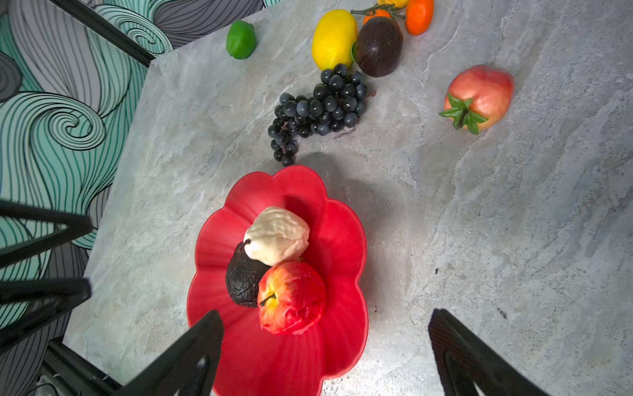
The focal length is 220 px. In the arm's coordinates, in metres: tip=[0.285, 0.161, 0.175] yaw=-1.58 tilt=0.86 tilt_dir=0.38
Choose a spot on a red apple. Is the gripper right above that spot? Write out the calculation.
Red apple: at (291, 299)
Spot straight below the gripper: (386, 293)
Gap right in the picture ≈ -0.082 m
Gap up in the picture ≈ -0.004 m
Picture right, in the arm's axes = (cos(yaw), sin(yaw)) = (cos(-1.58), sin(-1.58)) = (-0.009, -1.000)
Picture up, in the arm's axes = (-sin(yaw), cos(yaw)) = (1.000, -0.009)
Move = gap right × picture right + gap up × picture up = -0.082 × (-0.009, -1.000) + (-0.004) × (1.000, -0.009) = (-0.003, 0.082) m
Goal = tip + move = (0.285, 0.161) + (-0.003, 0.082) = (0.282, 0.243) m
Length of the move = √((-0.003)² + 0.082²) = 0.082 m
Lined up (within 0.02 m)? 0.082 ≥ 0.02, so no
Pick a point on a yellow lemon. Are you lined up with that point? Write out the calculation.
Yellow lemon: at (337, 29)
Spot straight below the gripper: (386, 293)
Gap right in the picture ≈ -0.036 m
Gap up in the picture ≈ 0.323 m
Picture right, in the arm's axes = (cos(yaw), sin(yaw)) = (cos(-1.58), sin(-1.58)) = (-0.009, -1.000)
Picture up, in the arm's axes = (-sin(yaw), cos(yaw)) = (1.000, -0.009)
Move = gap right × picture right + gap up × picture up = -0.036 × (-0.009, -1.000) + 0.323 × (1.000, -0.009) = (0.323, 0.033) m
Goal = tip + move = (0.285, 0.161) + (0.323, 0.033) = (0.608, 0.194) m
Length of the move = √(0.323² + 0.033²) = 0.325 m
Lined up (within 0.02 m)? 0.325 ≥ 0.02, so no
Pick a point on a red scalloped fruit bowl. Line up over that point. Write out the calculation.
Red scalloped fruit bowl: at (269, 363)
Spot straight below the gripper: (386, 293)
Gap right in the picture ≈ -0.133 m
Gap up in the picture ≈ -0.074 m
Picture right, in the arm's axes = (cos(yaw), sin(yaw)) = (cos(-1.58), sin(-1.58)) = (-0.009, -1.000)
Picture up, in the arm's axes = (-sin(yaw), cos(yaw)) = (1.000, -0.009)
Move = gap right × picture right + gap up × picture up = -0.133 × (-0.009, -1.000) + (-0.074) × (1.000, -0.009) = (-0.073, 0.134) m
Goal = tip + move = (0.285, 0.161) + (-0.073, 0.134) = (0.212, 0.295) m
Length of the move = √((-0.073)² + 0.134²) = 0.153 m
Lined up before the move (within 0.02 m)? 0.153 ≥ 0.02, so no
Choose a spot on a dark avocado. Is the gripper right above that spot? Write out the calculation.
Dark avocado: at (247, 270)
Spot straight below the gripper: (386, 293)
Gap right in the picture ≈ -0.155 m
Gap up in the picture ≈ 0.021 m
Picture right, in the arm's axes = (cos(yaw), sin(yaw)) = (cos(-1.58), sin(-1.58)) = (-0.009, -1.000)
Picture up, in the arm's axes = (-sin(yaw), cos(yaw)) = (1.000, -0.009)
Move = gap right × picture right + gap up × picture up = -0.155 × (-0.009, -1.000) + 0.021 × (1.000, -0.009) = (0.022, 0.155) m
Goal = tip + move = (0.285, 0.161) + (0.022, 0.155) = (0.307, 0.316) m
Length of the move = √(0.022² + 0.155²) = 0.157 m
Lined up (within 0.02 m)? 0.157 ≥ 0.02, so no
